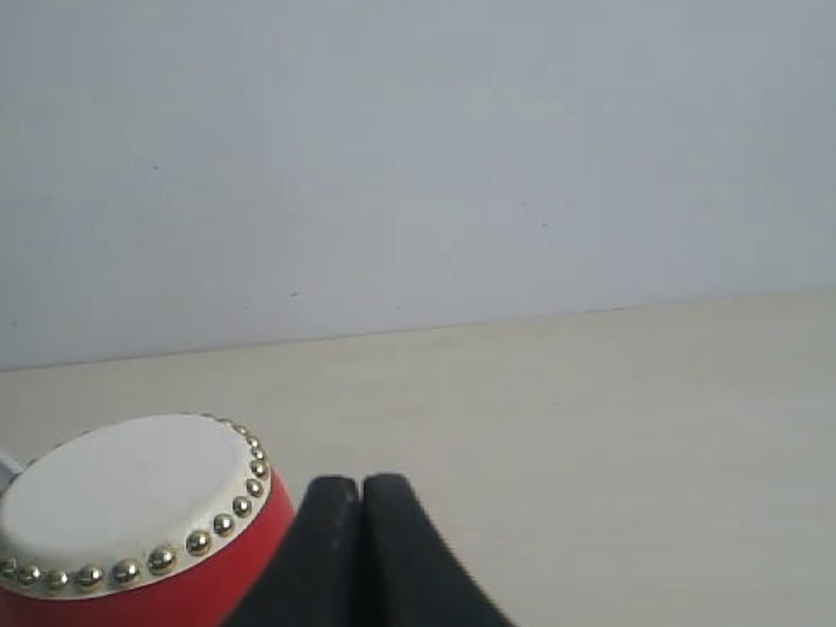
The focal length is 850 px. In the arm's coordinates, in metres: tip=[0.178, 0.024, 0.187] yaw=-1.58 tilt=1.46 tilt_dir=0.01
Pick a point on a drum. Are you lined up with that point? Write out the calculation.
Drum: pixel (116, 620)
Where the gripper would land, going straight down: below the picture
Offset right in the picture ≈ -0.108 m
Offset up in the picture ≈ 0.135 m
Picture right, in the arm's axes = (cos(yaw), sin(yaw)) = (cos(-1.58), sin(-1.58)) = (-0.009, -1.000)
Picture up, in the arm's axes = (-sin(yaw), cos(yaw)) = (1.000, -0.009)
Move = offset right × picture right + offset up × picture up = -0.108 × (-0.009, -1.000) + 0.135 × (1.000, -0.009) = (0.136, 0.107) m
New position = tip + move = (0.178, 0.024) + (0.136, 0.107) = (0.314, 0.131) m
Distance to move = √(0.136² + 0.107²) = 0.173 m
Lined up (within 0.02 m)? 0.173 ≥ 0.02, so no
